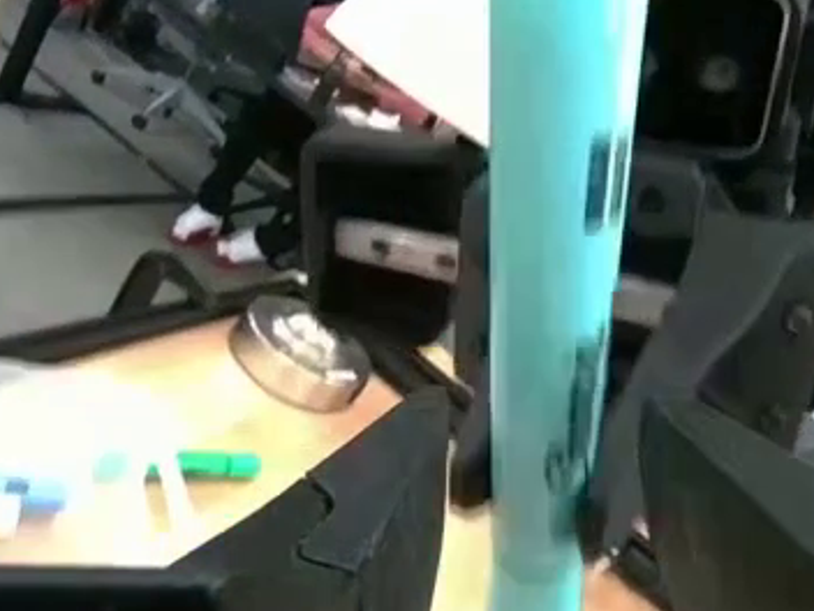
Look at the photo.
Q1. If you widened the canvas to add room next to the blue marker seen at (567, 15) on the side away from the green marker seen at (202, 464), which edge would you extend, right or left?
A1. right

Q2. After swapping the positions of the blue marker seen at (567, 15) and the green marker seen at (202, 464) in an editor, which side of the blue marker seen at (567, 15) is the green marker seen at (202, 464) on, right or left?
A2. right

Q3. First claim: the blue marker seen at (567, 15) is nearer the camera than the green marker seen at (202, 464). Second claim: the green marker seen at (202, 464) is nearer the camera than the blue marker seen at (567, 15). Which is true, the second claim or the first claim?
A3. the first claim

